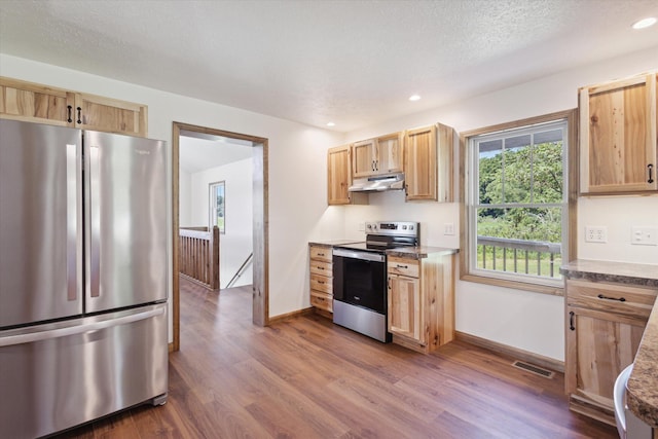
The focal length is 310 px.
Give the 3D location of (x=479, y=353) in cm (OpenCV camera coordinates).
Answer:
(144, 128, 298)

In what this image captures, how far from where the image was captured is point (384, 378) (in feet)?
8.29

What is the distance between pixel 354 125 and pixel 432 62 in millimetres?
1857

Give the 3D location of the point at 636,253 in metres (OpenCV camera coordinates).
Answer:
(2.25, 0.25, 2.28)

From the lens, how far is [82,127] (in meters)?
2.39

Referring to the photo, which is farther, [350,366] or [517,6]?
[350,366]

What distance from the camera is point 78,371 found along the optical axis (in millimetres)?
1868

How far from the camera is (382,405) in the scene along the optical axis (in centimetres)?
218

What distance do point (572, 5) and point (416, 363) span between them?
2.77m

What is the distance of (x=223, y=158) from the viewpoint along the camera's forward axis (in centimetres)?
688

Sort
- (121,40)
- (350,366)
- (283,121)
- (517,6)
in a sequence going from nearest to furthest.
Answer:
(517,6) → (121,40) → (350,366) → (283,121)

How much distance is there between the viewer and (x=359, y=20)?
1906 mm

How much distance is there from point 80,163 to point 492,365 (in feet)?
11.4

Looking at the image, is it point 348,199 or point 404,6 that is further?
point 348,199

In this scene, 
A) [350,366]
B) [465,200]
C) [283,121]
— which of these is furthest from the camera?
[283,121]

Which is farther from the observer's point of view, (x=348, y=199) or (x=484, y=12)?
(x=348, y=199)

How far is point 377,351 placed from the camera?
3.05 metres

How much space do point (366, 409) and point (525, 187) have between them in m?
2.40

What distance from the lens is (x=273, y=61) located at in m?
2.40

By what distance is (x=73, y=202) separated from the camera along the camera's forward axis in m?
1.86

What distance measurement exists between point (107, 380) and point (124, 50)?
2260 millimetres

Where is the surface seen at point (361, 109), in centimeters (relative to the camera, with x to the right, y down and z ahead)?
(37, -125, 355)

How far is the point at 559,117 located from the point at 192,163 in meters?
7.66
